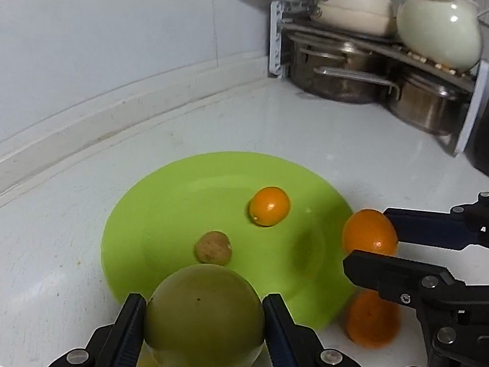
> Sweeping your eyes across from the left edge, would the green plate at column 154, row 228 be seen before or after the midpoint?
before
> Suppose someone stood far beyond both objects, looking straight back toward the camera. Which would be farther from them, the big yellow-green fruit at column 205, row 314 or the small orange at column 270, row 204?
the big yellow-green fruit
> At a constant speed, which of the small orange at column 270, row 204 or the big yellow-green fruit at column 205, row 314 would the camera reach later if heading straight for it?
the small orange
